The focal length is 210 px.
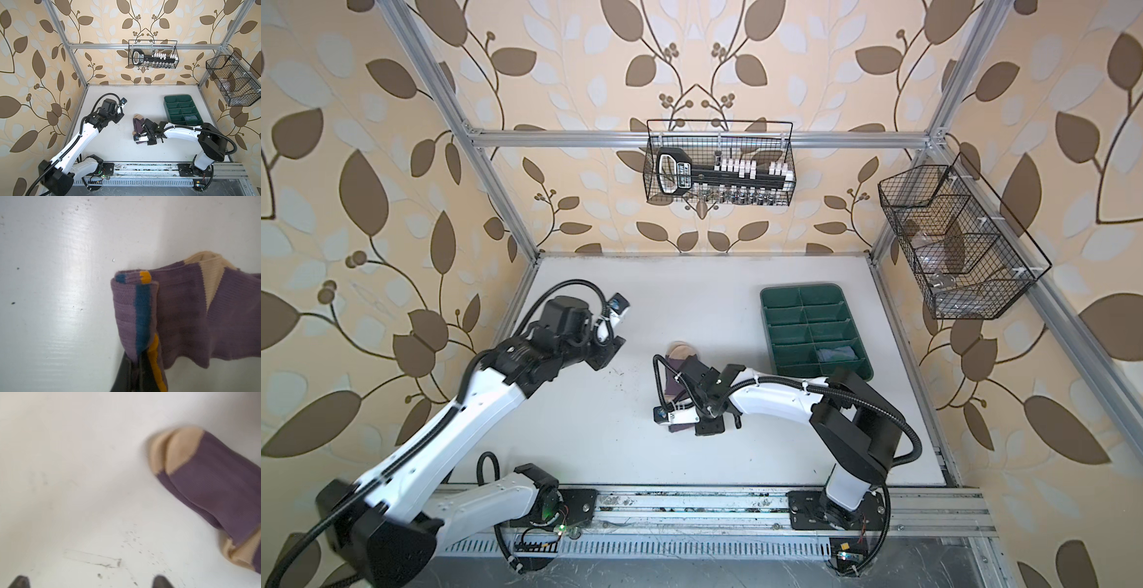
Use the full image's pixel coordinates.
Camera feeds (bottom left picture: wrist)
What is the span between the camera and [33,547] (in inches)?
12.67

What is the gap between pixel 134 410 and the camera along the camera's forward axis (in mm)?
340

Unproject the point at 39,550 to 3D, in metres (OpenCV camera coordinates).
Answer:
(-0.145, 0.089, 0.320)

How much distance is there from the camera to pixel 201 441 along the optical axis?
0.31 meters

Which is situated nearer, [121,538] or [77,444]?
[121,538]

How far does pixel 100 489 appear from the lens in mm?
325

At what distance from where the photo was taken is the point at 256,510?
0.941ft

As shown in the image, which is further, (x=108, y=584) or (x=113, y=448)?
(x=113, y=448)

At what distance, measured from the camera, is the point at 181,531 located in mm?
302

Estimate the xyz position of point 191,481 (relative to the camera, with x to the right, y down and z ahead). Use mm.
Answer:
(78, -11, 303)

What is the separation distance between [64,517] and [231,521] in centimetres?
22.6

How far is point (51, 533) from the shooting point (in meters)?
0.32

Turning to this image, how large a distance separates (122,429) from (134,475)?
76mm

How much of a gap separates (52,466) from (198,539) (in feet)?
0.79

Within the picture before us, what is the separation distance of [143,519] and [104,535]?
0.06 metres

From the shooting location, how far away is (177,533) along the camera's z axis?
0.992 ft
